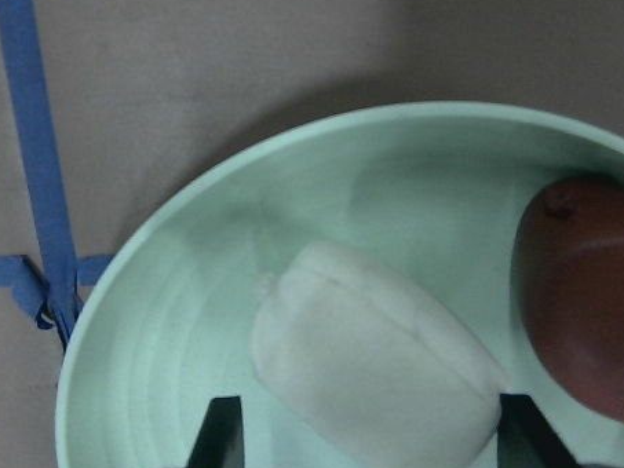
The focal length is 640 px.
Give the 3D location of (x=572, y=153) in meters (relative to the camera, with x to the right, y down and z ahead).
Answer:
(0.063, -0.019, 0.152)

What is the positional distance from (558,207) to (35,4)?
138mm

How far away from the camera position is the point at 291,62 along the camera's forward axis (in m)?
0.164

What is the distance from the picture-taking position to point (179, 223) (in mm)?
157

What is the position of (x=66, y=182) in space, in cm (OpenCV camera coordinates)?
(-6.8, -1.4, 17.7)

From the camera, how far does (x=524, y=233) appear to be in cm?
16.0

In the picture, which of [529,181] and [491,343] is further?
[491,343]

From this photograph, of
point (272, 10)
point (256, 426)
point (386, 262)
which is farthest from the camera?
point (256, 426)

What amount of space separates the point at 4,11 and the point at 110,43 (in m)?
0.027

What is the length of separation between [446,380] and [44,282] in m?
0.118

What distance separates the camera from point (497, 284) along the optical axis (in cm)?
18.1

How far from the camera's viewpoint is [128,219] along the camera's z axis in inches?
7.12

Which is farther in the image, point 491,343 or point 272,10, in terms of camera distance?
point 491,343

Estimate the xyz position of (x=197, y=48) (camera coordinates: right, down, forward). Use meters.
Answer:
(-0.030, -0.048, 0.163)

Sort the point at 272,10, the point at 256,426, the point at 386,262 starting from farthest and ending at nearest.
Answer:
1. the point at 256,426
2. the point at 386,262
3. the point at 272,10

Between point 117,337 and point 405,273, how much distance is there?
0.081 metres

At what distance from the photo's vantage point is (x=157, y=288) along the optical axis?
0.174 m

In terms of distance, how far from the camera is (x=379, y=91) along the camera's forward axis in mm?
166

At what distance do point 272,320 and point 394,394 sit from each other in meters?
0.033

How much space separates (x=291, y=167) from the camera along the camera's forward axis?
15.8 centimetres

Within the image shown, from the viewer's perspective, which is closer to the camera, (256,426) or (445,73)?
(445,73)

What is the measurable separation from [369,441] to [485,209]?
0.067 meters

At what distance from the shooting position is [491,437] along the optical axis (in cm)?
14.8
